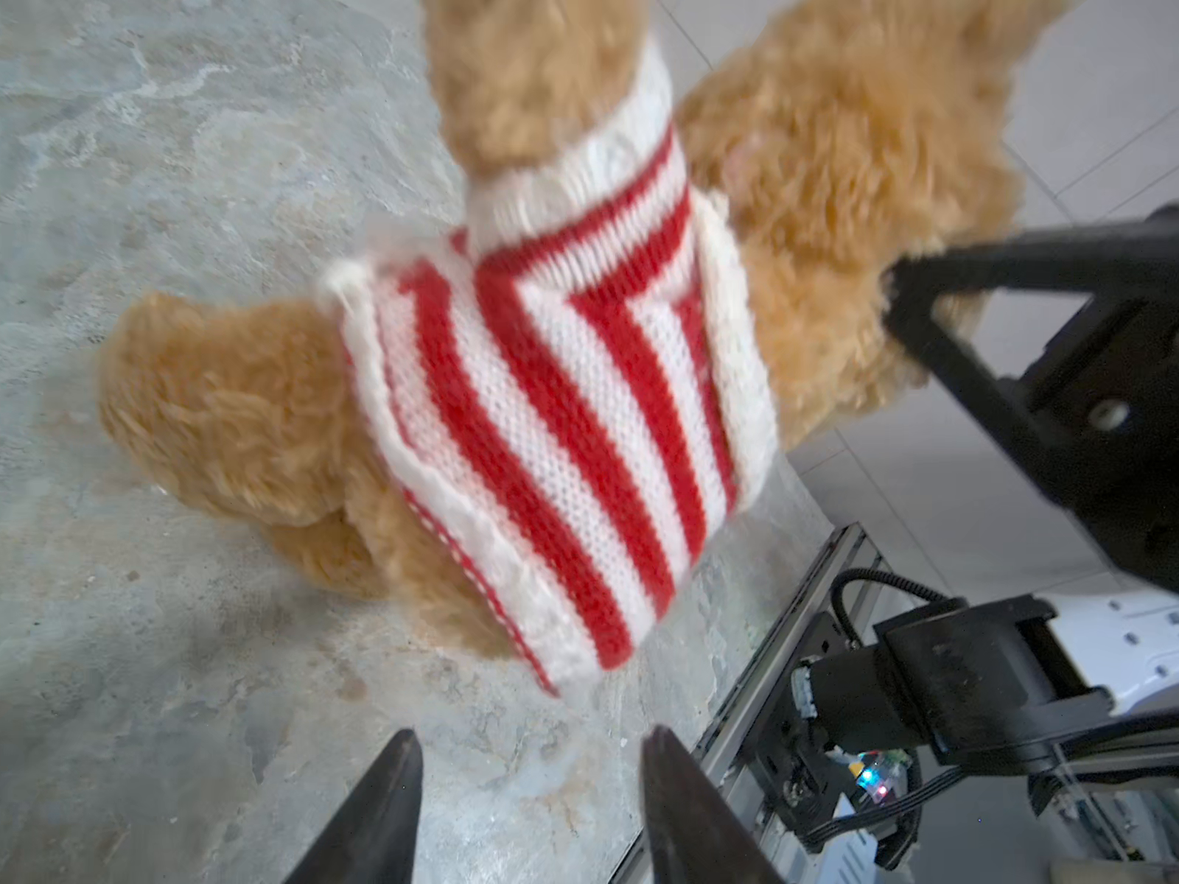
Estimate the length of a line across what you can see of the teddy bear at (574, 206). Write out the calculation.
Real size ~ 13.0 cm
Edge pixels: (429, 66), (810, 433)
Size in the image = sqrt((810 - 429)**2 + (433 - 66)**2) = 529 px
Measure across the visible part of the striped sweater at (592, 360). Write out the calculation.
Real size ~ 8.7 cm
Edge pixels: (472, 190), (713, 532)
Size in the image = sqrt((713 - 472)**2 + (532 - 190)**2) = 418 px
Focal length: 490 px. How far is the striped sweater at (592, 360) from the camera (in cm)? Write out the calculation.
Distance from the camera = focal length * real size / size in the image = 490 * 8.7 / 418 = 10.2 cm
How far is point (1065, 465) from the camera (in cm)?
13.3
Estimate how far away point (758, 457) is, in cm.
11.8
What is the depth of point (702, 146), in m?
0.124
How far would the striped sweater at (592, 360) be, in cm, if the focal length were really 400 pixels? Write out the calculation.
Distance from the camera = focal length * real size / size in the image = 400 * 8.7 / 418 = 8.3 cm
